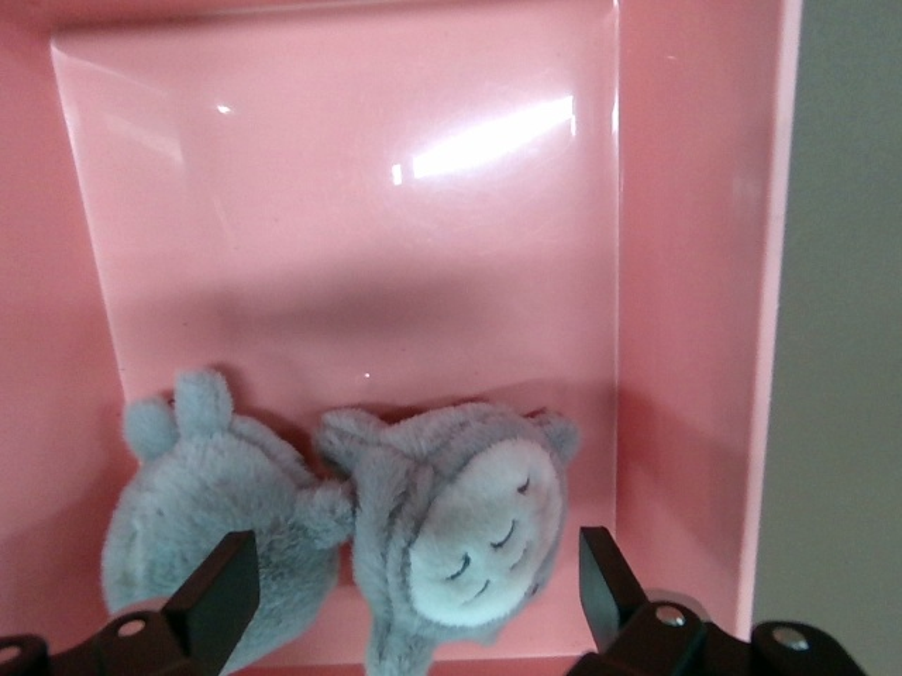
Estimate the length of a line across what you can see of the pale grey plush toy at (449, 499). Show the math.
Real span ≈ 8.2 cm
Edge pixels: (445, 409), (457, 638)
Span in the image = √((457 - 445)² + (638 - 409)²) = 229 px
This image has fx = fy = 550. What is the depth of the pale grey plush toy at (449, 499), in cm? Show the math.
Depth = focal length × real span / span in the image = 550 × 8.2 / 229 = 19.7 cm
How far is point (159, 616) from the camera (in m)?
0.108
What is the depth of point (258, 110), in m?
0.213
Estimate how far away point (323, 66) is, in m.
0.208
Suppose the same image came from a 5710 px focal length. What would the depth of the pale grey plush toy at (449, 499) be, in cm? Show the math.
Depth = focal length × real span / span in the image = 5710 × 8.2 / 229 = 204.5 cm
